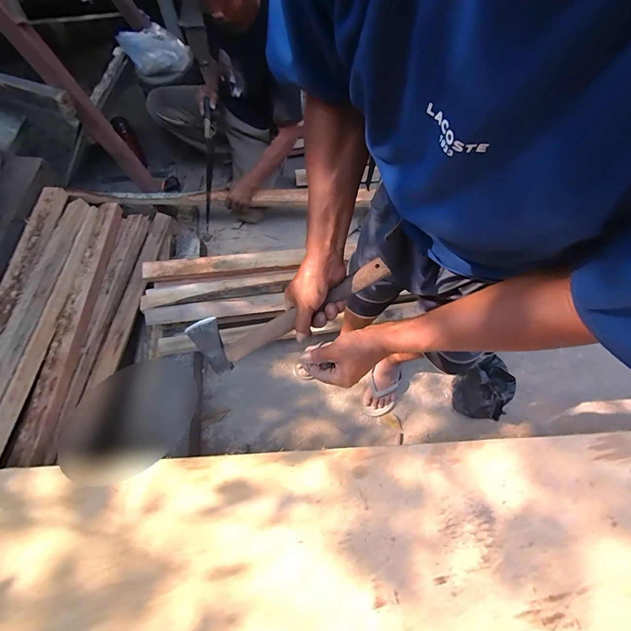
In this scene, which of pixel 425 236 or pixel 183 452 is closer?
pixel 425 236

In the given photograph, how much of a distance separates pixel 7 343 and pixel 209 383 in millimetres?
552

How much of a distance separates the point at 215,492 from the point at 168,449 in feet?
1.779

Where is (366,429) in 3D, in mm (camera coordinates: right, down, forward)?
(172, 383, 1094)

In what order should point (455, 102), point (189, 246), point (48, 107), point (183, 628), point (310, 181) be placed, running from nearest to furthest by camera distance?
point (455, 102), point (310, 181), point (183, 628), point (48, 107), point (189, 246)

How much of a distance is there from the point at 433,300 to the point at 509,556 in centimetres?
45.4

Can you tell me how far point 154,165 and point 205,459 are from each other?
152.4 centimetres

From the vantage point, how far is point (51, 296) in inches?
37.64

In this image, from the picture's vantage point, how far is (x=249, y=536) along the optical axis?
1.782ft

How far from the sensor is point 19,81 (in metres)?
1.018

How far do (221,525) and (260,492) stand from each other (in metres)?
0.080

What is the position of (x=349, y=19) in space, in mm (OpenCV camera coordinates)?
(25, -215, 237)

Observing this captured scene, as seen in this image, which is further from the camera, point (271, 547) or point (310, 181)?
point (271, 547)

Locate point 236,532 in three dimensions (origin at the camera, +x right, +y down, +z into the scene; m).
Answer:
(-0.133, 0.362, 0.546)

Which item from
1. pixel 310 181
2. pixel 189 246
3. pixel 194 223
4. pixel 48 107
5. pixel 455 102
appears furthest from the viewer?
pixel 194 223

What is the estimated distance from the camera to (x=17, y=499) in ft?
1.825

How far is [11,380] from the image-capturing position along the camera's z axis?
823mm

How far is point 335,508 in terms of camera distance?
1.853 feet

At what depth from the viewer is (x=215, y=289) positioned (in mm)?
1089

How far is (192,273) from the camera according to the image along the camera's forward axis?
1.086 meters

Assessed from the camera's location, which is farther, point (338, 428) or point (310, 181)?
point (338, 428)

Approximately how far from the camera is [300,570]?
52.3 cm

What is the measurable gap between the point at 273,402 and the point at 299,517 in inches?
23.62
